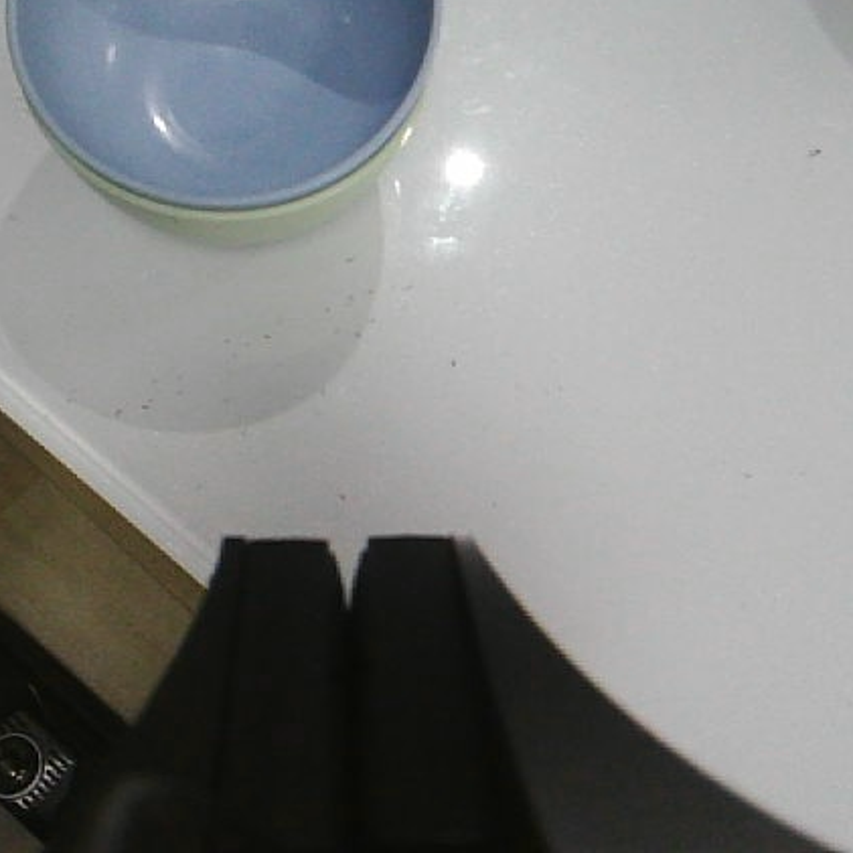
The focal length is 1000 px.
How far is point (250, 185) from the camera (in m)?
0.350
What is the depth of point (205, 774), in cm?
7.5
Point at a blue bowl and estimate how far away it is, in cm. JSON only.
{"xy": [221, 41], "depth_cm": 36.9}
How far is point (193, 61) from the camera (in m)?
0.367
